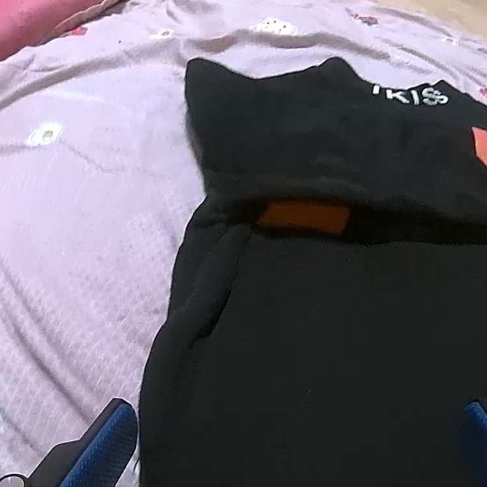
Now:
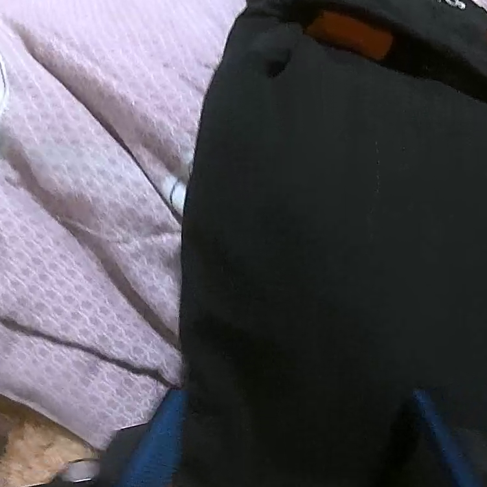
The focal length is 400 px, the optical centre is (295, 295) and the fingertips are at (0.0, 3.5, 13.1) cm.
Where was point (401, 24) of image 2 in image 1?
[357, 194]
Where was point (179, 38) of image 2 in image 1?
[130, 273]
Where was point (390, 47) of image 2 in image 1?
[347, 221]
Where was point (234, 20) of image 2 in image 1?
[184, 228]
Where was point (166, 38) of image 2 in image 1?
[118, 276]
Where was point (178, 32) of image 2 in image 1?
[130, 262]
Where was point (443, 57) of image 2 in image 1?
[408, 214]
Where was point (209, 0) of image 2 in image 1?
[163, 196]
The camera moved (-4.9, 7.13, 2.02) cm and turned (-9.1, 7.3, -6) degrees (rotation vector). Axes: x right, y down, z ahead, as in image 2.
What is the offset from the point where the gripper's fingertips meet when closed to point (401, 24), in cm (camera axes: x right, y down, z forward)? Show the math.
Match in image 1: (357, 194)
Lens distortion: too large to triangulate
Depth ≈ 19.1 cm
Right of the camera ≈ 6.2 cm
Down from the camera ≈ -16.0 cm
From the fingertips = (right, down, depth) − fingertips = (6.2, -16.0, 19.1) − (0.0, 3.5, 13.1) = (6.2, -19.5, 6.0) cm
If I closed now, would that point be between the fingertips? no
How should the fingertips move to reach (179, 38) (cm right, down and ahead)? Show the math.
Match in image 1: (130, 273)
Lens distortion: too large to triangulate
Depth ≈ 15.3 cm
Right of the camera ≈ -5.5 cm
Down from the camera ≈ -12.0 cm
From the fingertips = (right, down, depth) − fingertips = (-5.5, -12.0, 15.3) − (0.0, 3.5, 13.1) = (-5.5, -15.5, 2.2) cm
If I closed now, would that point be between the fingertips? no
